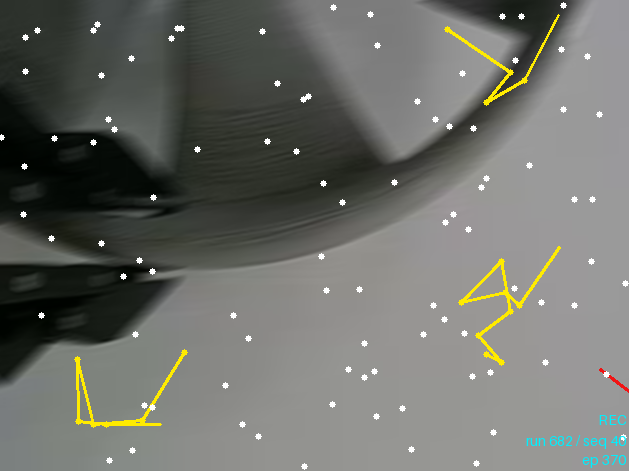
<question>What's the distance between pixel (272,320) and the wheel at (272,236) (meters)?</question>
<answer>0.102</answer>
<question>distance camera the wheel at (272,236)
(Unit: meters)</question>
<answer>0.125</answer>
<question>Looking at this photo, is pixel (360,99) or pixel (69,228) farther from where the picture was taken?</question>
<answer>pixel (360,99)</answer>
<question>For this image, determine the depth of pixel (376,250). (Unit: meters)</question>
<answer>0.217</answer>
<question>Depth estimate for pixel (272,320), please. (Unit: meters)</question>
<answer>0.217</answer>
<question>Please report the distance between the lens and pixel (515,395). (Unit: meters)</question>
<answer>0.202</answer>
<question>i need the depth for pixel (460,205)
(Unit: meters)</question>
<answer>0.217</answer>
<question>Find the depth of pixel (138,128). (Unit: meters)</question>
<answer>0.236</answer>
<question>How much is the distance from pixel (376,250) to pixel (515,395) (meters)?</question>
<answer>0.100</answer>
